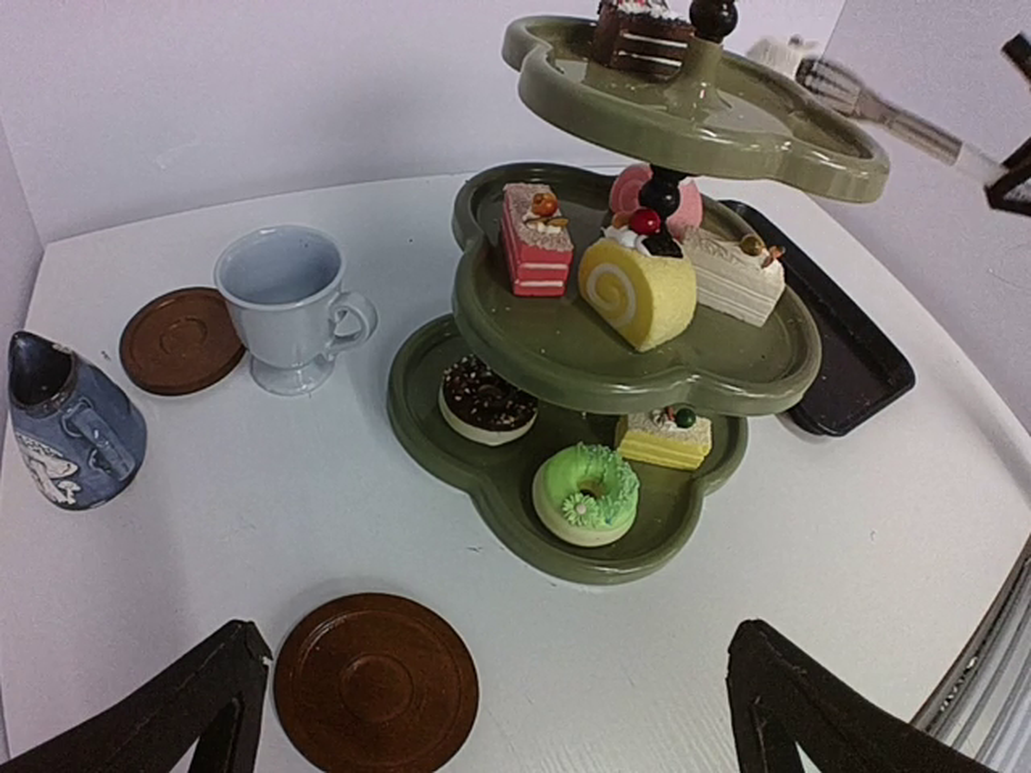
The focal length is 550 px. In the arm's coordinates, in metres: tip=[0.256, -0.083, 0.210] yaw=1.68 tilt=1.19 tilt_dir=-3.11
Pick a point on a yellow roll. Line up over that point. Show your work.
Yellow roll: at (646, 297)
Going straight down, the gripper lands at: (427, 739)
Offset right in the image ≈ 0.079 m
Offset up in the image ≈ 0.173 m
Image right, in the arm's axes = (cos(yaw), sin(yaw)) = (cos(1.68), sin(1.68)) = (-0.109, 0.994)
Image up, in the arm's axes = (-sin(yaw), cos(yaw)) = (-0.994, -0.109)
Move = offset right × image right + offset up × image up = 0.079 × (-0.109, 0.994) + 0.173 × (-0.994, -0.109) = (-0.181, 0.060) m
Target = tip + move = (0.256, -0.083) + (-0.181, 0.060) = (0.075, -0.023) m
Distance to move = √((-0.181)² + 0.060²) = 0.191 m
Lined up before the move (within 0.02 m)? 0.191 ≥ 0.02, so no
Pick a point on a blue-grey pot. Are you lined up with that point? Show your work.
Blue-grey pot: at (81, 434)
Going straight down, the gripper lands at: (427, 739)
Offset right in the image ≈ -0.220 m
Offset up in the image ≈ 0.125 m
Image right, in the arm's axes = (cos(yaw), sin(yaw)) = (cos(1.68), sin(1.68)) = (-0.109, 0.994)
Image up, in the arm's axes = (-sin(yaw), cos(yaw)) = (-0.994, -0.109)
Move = offset right × image right + offset up × image up = -0.220 × (-0.109, 0.994) + 0.125 × (-0.994, -0.109) = (-0.100, -0.232) m
Target = tip + move = (0.256, -0.083) + (-0.100, -0.232) = (0.156, -0.315) m
Distance to move = √((-0.100)² + (-0.232)²) = 0.253 m
Lined up (within 0.02 m)? 0.253 ≥ 0.02, so no
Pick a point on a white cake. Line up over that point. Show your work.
White cake: at (743, 289)
Going straight down, the gripper lands at: (427, 739)
Offset right in the image ≈ 0.152 m
Offset up in the image ≈ 0.208 m
Image right, in the arm's axes = (cos(yaw), sin(yaw)) = (cos(1.68), sin(1.68)) = (-0.109, 0.994)
Image up, in the arm's axes = (-sin(yaw), cos(yaw)) = (-0.994, -0.109)
Move = offset right × image right + offset up × image up = 0.152 × (-0.109, 0.994) + 0.208 × (-0.994, -0.109) = (-0.223, 0.128) m
Target = tip + move = (0.256, -0.083) + (-0.223, 0.128) = (0.033, 0.045) m
Distance to move = √((-0.223)² + 0.128²) = 0.257 m
Lined up before the move (within 0.02 m)? 0.257 ≥ 0.02, so no
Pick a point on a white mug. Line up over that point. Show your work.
White mug: at (277, 274)
Going straight down, the gripper lands at: (427, 739)
Offset right in the image ≈ -0.130 m
Offset up in the image ≈ 0.270 m
Image right, in the arm's axes = (cos(yaw), sin(yaw)) = (cos(1.68), sin(1.68)) = (-0.109, 0.994)
Image up, in the arm's axes = (-sin(yaw), cos(yaw)) = (-0.994, -0.109)
Move = offset right × image right + offset up × image up = -0.130 × (-0.109, 0.994) + 0.270 × (-0.994, -0.109) = (-0.254, -0.159) m
Target = tip + move = (0.256, -0.083) + (-0.254, -0.159) = (0.002, -0.242) m
Distance to move = √((-0.254)² + (-0.159)²) = 0.300 m
Lined up before the move (within 0.02 m)? 0.300 ≥ 0.02, so no
